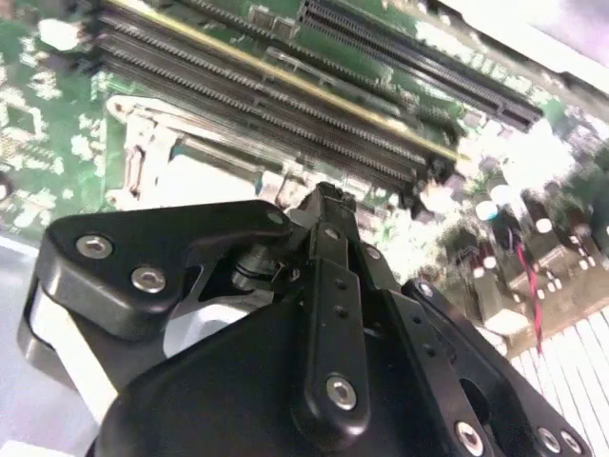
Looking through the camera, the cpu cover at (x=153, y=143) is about 0.163 m away.
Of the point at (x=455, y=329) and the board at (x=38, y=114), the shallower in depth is the point at (x=455, y=329).
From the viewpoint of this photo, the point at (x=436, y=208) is 0.151 m away.
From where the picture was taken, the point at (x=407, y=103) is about 0.142 m away.
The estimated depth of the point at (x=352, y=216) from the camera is 0.142 m.
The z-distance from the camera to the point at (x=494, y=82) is 0.129 m.
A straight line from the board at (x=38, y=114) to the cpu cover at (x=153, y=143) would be 0.057 m long.
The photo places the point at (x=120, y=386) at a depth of 0.061 m.
